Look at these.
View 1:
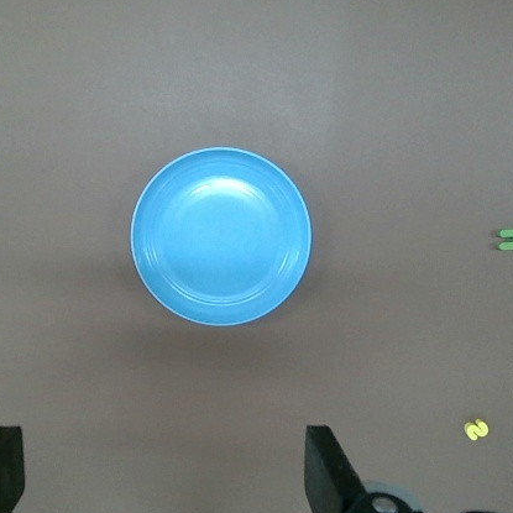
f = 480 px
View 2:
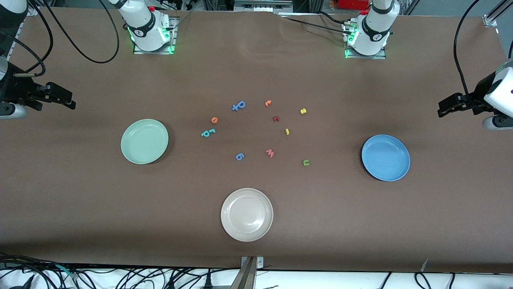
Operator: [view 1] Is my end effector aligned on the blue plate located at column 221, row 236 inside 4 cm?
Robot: No.
